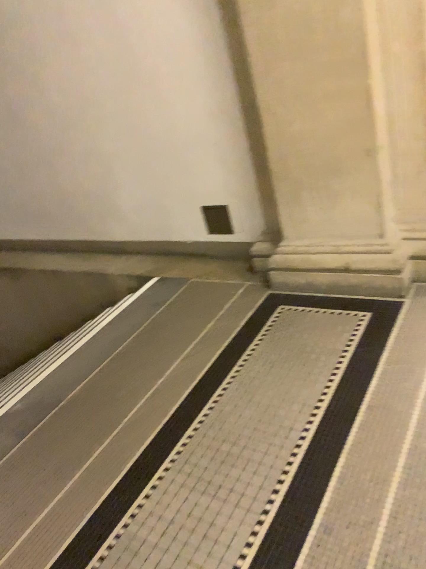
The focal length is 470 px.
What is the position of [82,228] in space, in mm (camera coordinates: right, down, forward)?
(-1096, -416, 3961)

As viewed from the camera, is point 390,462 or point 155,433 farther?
point 155,433

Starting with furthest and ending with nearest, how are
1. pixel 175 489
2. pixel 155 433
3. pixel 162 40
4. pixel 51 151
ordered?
pixel 51 151, pixel 162 40, pixel 155 433, pixel 175 489

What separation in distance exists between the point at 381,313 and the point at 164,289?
1.42m

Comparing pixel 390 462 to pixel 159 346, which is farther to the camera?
pixel 159 346

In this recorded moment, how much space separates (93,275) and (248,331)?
1806 mm

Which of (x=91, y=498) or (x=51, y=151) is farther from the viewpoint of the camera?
(x=51, y=151)

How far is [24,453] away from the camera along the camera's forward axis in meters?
2.03

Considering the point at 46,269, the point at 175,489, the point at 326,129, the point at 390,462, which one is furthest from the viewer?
the point at 46,269

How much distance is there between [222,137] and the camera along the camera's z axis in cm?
280

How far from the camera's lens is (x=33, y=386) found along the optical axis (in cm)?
251

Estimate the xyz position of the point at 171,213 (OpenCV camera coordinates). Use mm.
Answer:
(-292, -461, 3338)

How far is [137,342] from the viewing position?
2.61 meters

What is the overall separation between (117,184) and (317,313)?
6.04ft

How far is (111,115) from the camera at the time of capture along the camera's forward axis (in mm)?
3148

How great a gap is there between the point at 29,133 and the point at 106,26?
124 cm

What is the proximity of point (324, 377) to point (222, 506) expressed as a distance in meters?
0.69

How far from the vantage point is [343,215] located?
235 cm

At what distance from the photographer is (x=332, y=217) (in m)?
2.38

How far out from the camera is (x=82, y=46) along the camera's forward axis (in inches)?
117

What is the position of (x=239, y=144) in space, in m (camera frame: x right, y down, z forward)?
(0.16, -0.79, 2.76)

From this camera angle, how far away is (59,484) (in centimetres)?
181

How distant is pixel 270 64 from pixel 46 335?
11.3 ft
